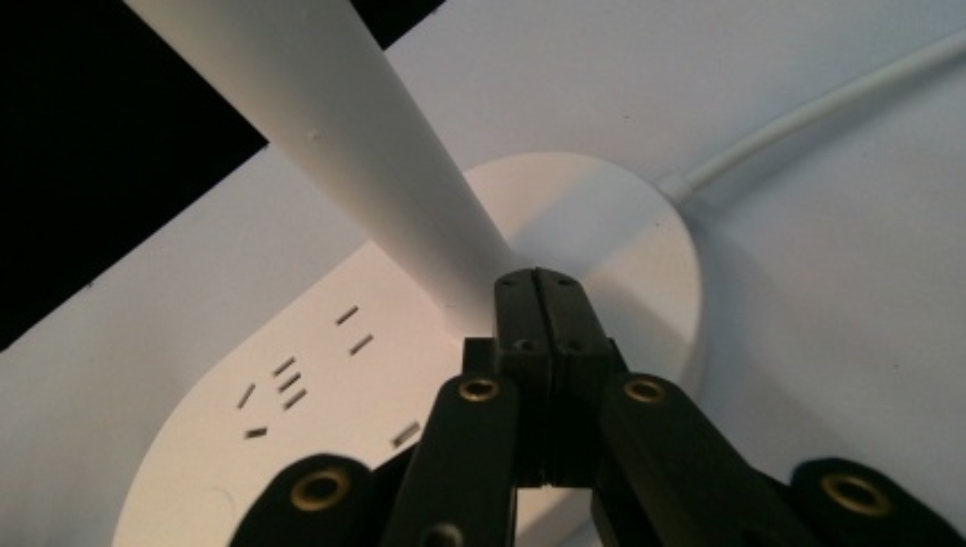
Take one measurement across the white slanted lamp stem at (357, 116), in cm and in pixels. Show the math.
Physical size ≈ 2.1 cm
Edge pixels: (304, 170), (398, 76)
Size in the image = √((398 − 304)² + (170 − 76)²) = 133 px
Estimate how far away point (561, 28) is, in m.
0.237
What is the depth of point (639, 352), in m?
0.109
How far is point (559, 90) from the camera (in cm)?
21.4
